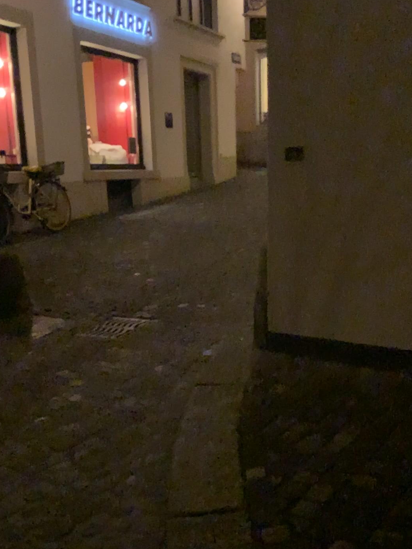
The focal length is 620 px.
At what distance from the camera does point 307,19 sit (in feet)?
10.9

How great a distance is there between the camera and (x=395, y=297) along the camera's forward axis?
3285 mm

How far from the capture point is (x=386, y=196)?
3.24 metres

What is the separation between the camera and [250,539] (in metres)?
1.93

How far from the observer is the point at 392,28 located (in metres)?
3.10

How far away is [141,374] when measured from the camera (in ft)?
11.9

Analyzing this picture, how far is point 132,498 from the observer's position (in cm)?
234

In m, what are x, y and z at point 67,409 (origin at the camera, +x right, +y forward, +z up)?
(-0.72, 3.20, -0.70)

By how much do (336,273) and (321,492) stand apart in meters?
1.56

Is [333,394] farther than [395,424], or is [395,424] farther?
[333,394]

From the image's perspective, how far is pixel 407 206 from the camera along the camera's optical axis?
3.18 meters

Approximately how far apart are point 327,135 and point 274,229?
2.00 ft

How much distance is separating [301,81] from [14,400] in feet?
7.68

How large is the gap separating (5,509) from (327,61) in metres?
2.65

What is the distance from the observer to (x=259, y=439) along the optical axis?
261cm

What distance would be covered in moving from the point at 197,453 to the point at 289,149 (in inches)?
70.8

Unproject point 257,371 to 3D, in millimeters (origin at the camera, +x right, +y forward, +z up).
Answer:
(283, 3427, -539)

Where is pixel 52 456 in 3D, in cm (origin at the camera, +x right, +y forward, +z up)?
(-67, 271, -80)

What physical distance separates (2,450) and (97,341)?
157 cm
